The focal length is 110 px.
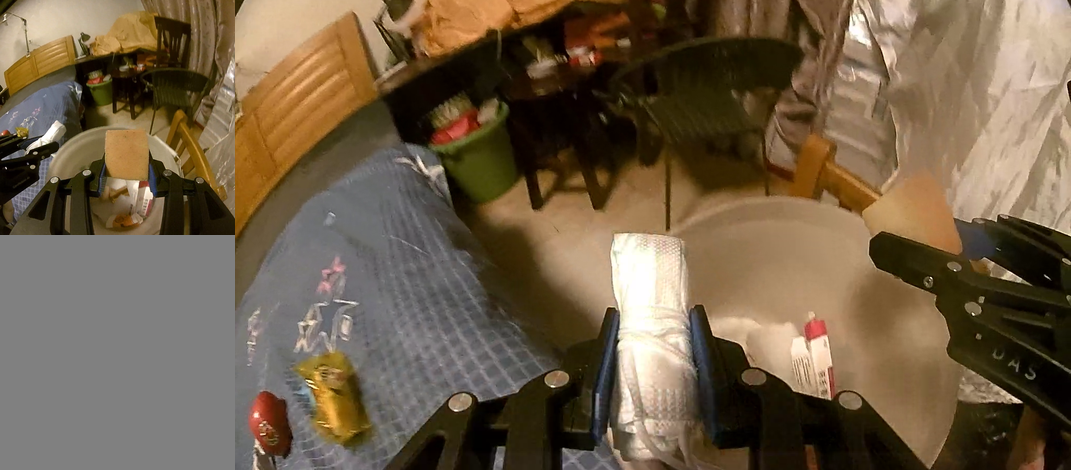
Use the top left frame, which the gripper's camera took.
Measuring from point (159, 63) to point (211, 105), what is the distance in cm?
58.4

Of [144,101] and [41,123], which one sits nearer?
[41,123]

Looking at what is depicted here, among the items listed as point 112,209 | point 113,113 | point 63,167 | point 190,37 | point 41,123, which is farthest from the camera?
point 113,113

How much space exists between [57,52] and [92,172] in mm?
1899

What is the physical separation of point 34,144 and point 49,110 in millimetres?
341

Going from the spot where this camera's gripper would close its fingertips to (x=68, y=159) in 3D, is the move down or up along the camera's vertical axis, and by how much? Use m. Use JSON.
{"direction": "down", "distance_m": 0.055}

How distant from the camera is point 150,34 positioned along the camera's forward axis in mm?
894

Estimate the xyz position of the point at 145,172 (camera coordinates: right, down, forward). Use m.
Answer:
(0.023, 0.047, 0.083)

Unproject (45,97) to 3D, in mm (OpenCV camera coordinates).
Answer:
(-472, -137, 607)

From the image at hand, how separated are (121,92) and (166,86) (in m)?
0.646

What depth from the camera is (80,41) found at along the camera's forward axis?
4.505 feet

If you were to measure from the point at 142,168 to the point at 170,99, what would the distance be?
80.6 cm

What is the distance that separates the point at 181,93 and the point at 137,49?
0.630 meters

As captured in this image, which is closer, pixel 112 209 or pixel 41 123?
pixel 112 209

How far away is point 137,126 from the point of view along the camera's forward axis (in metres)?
1.004

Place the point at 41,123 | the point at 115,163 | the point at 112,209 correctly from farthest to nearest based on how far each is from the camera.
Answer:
the point at 41,123 → the point at 112,209 → the point at 115,163

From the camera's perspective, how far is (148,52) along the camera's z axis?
3.210 ft

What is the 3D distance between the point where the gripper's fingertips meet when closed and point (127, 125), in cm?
91.2

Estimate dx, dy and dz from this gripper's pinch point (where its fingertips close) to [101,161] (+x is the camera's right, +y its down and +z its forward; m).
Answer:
(-0.028, -0.004, -0.032)

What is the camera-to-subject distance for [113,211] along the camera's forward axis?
0.797ft

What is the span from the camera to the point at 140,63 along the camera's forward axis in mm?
1106

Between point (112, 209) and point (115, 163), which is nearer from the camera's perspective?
point (115, 163)

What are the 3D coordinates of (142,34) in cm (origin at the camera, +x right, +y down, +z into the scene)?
(25.0, -90.1, 93.9)

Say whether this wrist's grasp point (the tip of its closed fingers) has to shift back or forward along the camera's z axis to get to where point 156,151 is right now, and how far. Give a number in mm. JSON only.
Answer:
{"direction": "forward", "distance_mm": 70}

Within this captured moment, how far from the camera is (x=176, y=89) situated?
592 millimetres

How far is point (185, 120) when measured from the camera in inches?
9.71

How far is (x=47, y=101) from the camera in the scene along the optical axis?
52.7 cm
